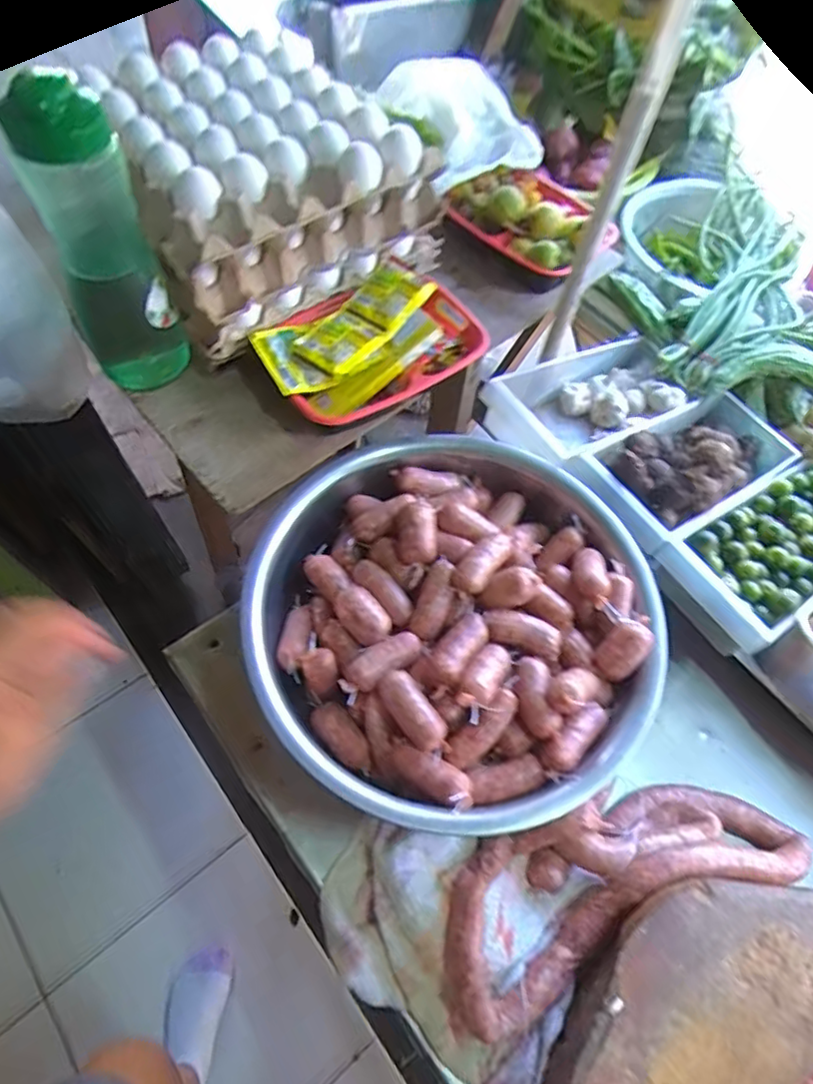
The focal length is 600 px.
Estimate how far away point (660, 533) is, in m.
0.64
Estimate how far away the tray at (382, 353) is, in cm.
61.0
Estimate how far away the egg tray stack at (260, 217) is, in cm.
62.6
